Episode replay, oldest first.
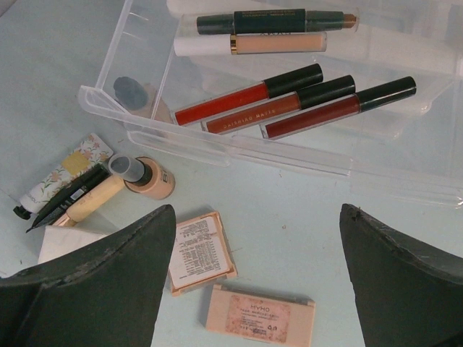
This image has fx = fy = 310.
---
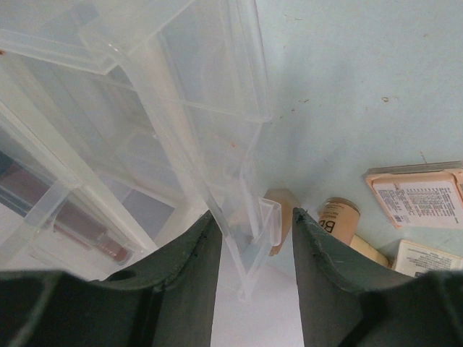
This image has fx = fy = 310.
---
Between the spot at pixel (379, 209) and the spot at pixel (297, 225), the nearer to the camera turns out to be the spot at pixel (297, 225).
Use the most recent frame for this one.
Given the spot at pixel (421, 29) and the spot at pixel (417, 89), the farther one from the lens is the spot at pixel (417, 89).
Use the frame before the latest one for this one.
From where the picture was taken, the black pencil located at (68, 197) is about 35.0 cm away.
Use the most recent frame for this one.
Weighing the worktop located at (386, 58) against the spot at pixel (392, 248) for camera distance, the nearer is the worktop located at (386, 58).
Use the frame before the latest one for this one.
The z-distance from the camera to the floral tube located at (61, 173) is 35.4 cm.
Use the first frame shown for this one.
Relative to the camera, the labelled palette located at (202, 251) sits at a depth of 32.4 cm.
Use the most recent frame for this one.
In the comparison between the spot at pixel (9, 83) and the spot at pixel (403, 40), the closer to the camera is the spot at pixel (9, 83).
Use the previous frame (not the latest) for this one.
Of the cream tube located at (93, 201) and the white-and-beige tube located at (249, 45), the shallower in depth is the white-and-beige tube.
